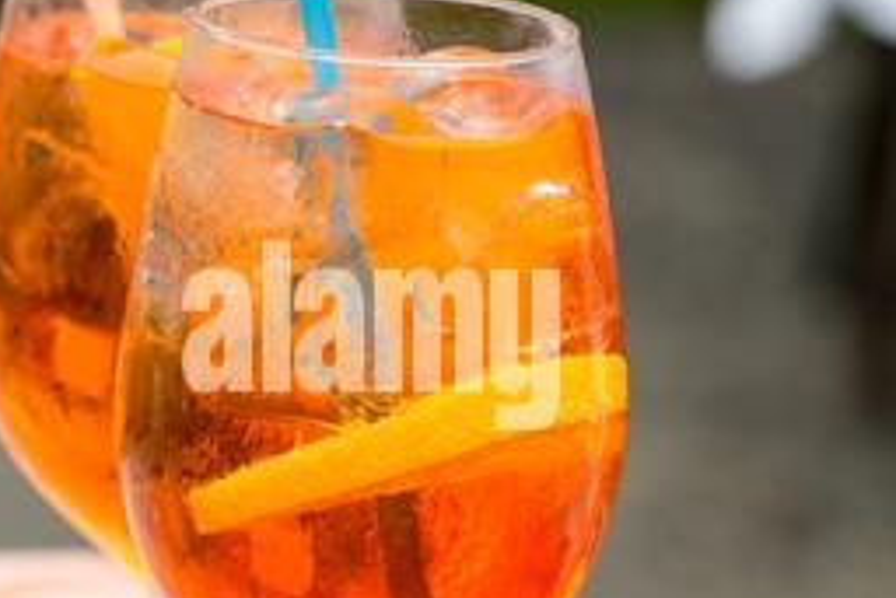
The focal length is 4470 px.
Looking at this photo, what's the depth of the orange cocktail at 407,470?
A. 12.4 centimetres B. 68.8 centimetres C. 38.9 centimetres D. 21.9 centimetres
B
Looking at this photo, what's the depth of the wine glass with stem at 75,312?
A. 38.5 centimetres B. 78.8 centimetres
B
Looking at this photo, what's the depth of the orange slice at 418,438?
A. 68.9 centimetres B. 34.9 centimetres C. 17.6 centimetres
A
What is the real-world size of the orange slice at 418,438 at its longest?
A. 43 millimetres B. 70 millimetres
B
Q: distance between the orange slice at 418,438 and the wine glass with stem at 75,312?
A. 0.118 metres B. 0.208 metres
A
